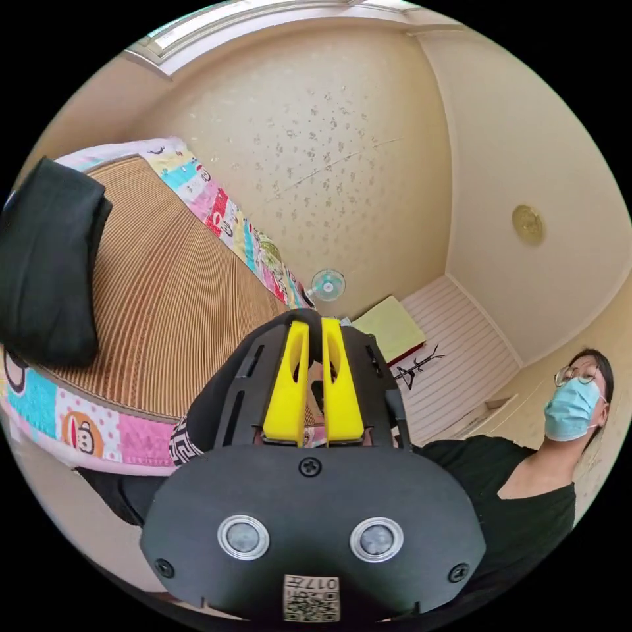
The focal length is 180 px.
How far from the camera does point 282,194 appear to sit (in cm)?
177.0

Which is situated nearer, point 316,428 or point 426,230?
point 316,428

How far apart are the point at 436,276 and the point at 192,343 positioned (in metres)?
4.675

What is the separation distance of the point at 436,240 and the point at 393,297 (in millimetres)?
1469

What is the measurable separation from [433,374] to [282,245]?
338.8 cm

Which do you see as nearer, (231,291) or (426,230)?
(231,291)

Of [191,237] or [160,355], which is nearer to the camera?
[160,355]

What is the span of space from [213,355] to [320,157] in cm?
219.0

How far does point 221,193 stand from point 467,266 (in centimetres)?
430.7

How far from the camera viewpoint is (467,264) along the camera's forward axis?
2980mm

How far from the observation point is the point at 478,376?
2673 millimetres

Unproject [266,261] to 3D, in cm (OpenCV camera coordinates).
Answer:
(-53.9, -62.9, 178.1)

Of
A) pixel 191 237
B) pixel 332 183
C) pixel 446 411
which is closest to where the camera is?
pixel 191 237

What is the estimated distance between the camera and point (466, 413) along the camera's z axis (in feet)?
8.221

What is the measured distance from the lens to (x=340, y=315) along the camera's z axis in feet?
11.763

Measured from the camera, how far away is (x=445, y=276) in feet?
12.398

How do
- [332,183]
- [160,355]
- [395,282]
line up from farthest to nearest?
[395,282] > [332,183] > [160,355]

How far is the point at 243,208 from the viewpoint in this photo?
1.739 m

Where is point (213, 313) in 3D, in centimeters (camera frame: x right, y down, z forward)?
(-44.5, -4.3, 70.9)

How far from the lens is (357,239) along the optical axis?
100.34 inches

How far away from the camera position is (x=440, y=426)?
2.619 meters

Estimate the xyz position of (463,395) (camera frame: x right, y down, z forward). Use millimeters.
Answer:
(2645, 1319, 2661)

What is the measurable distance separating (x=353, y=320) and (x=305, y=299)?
1.626m
